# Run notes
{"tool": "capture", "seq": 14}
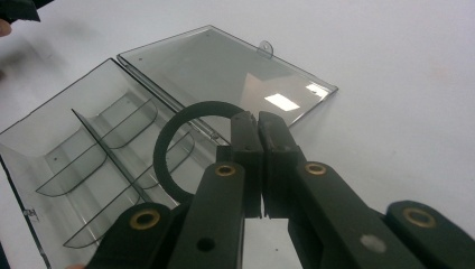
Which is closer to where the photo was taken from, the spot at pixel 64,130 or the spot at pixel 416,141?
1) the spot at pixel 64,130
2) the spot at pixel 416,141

2

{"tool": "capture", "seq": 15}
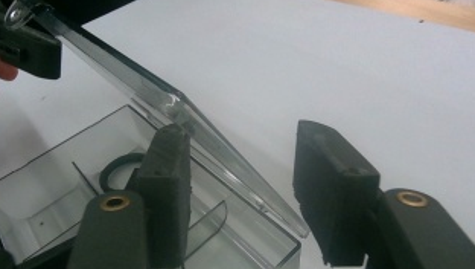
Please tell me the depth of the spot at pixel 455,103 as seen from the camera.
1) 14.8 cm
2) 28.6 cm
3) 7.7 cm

2

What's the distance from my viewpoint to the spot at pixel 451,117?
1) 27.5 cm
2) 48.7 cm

1

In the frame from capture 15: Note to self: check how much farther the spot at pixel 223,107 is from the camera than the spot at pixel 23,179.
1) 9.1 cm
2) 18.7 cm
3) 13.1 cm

1

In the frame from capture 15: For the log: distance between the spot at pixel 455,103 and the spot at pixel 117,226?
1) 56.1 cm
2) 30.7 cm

2

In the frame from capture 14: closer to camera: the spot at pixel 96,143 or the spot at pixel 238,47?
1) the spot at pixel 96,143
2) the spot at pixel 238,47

1

